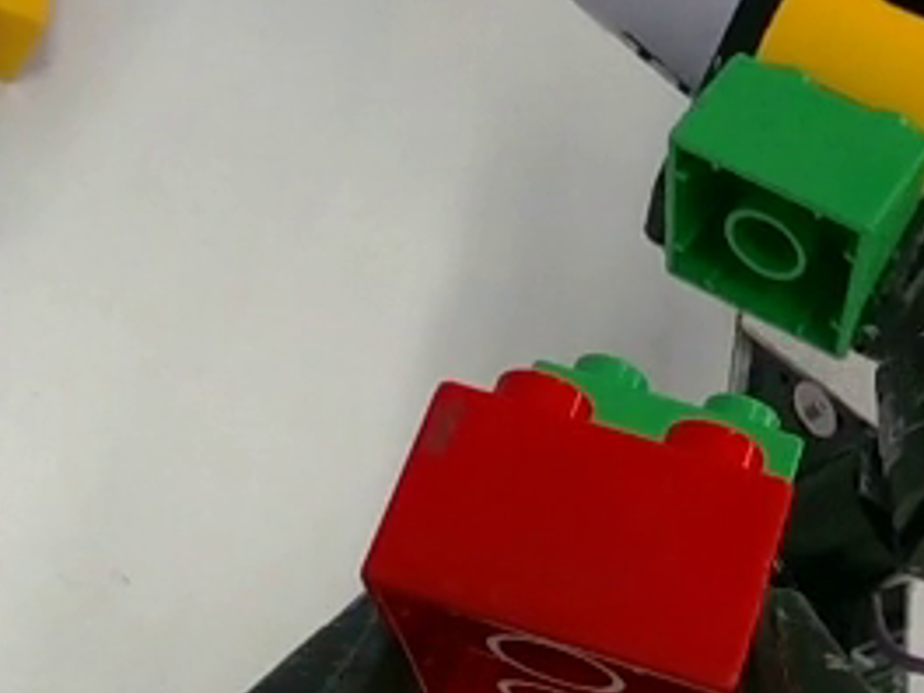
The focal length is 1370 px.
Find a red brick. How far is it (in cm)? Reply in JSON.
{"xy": [558, 526], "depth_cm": 11.0}
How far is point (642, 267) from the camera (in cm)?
63.5
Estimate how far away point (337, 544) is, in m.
0.46
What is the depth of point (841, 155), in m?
0.18
